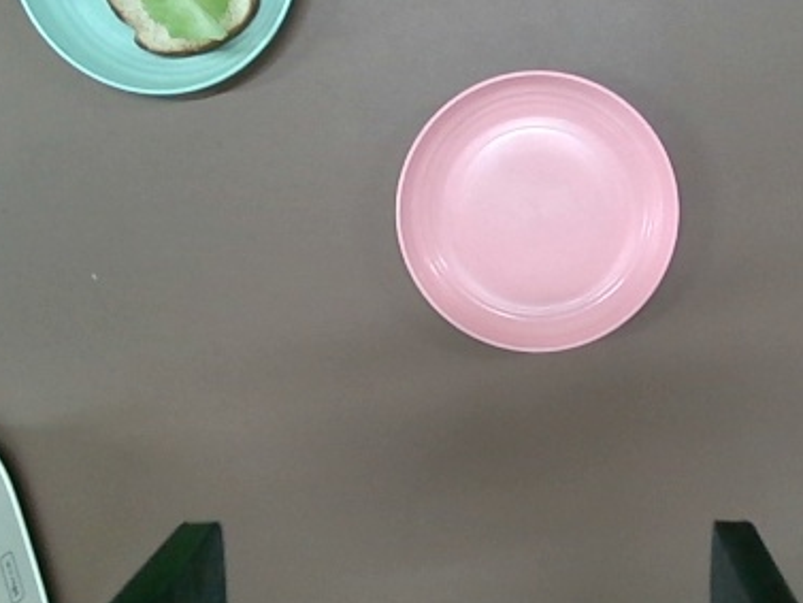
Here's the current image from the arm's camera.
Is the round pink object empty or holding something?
The round pink object is empty.
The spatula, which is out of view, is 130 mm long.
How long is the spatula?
130 mm
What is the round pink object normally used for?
It is normally used for serving or eating food.
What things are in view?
There is a pink plate, a teal plate holding bread with a green leafy topping, part of a pale object with a rounded edge at the lower left, and two dark gripper tips on a grey-brown surface.
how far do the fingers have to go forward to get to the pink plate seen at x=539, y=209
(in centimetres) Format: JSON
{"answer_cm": 43.4}
